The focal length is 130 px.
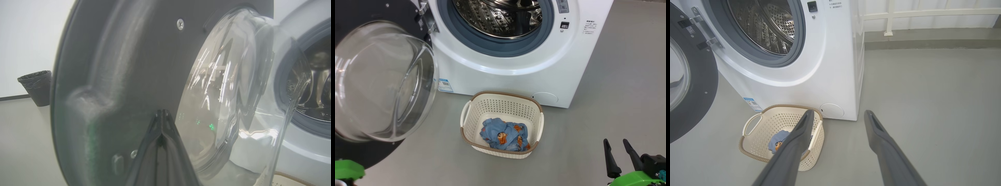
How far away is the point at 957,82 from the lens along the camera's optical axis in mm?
611

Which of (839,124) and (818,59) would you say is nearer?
(818,59)

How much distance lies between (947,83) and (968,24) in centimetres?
72.6

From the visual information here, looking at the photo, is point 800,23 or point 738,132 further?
point 738,132

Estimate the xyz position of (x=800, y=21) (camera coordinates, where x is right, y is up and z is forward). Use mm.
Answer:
(-84, 182, 321)

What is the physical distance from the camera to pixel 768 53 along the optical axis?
0.473 metres

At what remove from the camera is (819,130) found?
41.0cm

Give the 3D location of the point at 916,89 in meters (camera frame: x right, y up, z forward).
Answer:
(0.407, 0.019, 0.629)

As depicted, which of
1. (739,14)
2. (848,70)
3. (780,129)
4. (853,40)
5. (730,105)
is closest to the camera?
(853,40)

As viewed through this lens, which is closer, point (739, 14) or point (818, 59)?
point (818, 59)

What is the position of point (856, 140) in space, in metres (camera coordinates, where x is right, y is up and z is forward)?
(0.089, -0.184, 0.496)

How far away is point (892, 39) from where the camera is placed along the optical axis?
0.939m

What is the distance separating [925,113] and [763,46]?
711mm

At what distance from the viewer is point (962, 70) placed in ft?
2.170

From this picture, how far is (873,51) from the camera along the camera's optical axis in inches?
37.67

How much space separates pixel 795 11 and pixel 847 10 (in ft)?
0.428

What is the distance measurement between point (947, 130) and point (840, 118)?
0.406 m

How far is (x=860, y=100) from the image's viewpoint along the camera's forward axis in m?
0.621

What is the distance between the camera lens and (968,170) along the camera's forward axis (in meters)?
0.363

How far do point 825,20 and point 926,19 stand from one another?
3.524 feet

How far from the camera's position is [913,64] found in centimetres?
77.5

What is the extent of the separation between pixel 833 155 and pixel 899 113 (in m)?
0.327

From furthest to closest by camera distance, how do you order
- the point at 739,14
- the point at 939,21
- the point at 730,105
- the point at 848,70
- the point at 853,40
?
1. the point at 939,21
2. the point at 730,105
3. the point at 739,14
4. the point at 848,70
5. the point at 853,40
